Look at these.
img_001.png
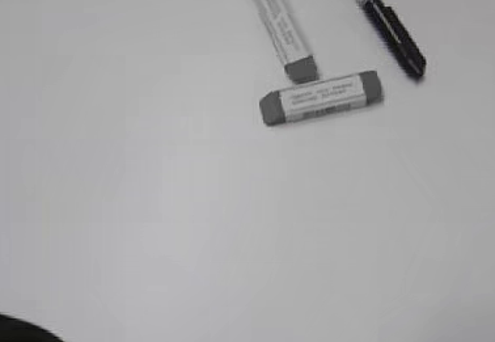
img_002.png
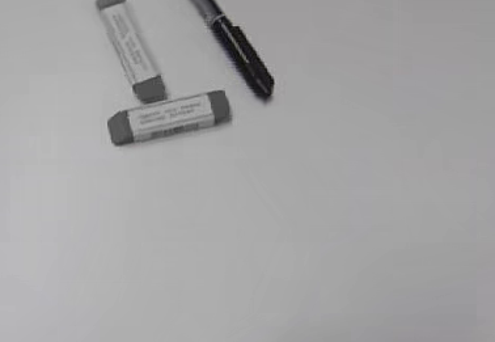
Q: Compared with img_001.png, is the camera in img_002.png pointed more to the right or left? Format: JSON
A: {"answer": "right"}
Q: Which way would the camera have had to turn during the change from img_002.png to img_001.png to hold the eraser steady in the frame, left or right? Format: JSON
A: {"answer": "right"}
